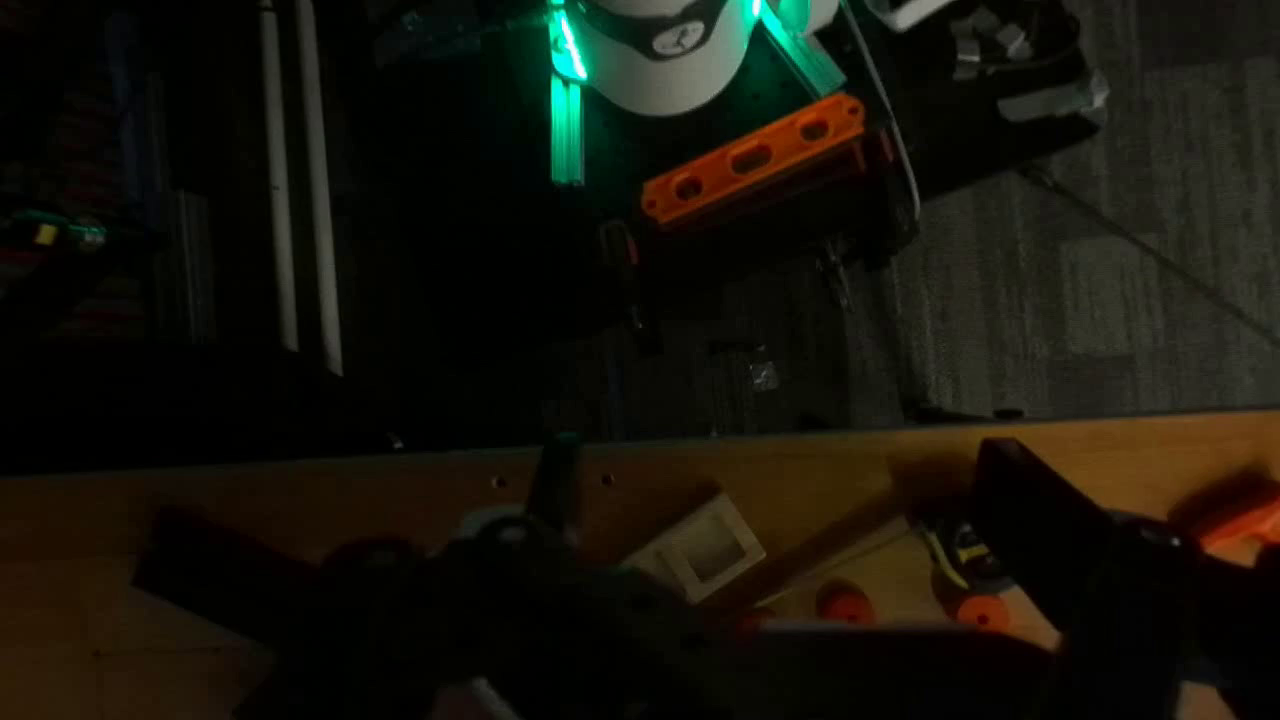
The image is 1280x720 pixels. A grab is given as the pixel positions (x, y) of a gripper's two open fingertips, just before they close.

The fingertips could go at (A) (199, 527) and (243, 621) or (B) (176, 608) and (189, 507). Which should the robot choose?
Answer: B

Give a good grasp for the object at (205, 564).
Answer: [[199, 622], [245, 526]]

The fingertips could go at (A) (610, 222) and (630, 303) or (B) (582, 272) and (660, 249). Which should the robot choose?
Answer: B

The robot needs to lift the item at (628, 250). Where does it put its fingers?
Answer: [[608, 290], [651, 279]]

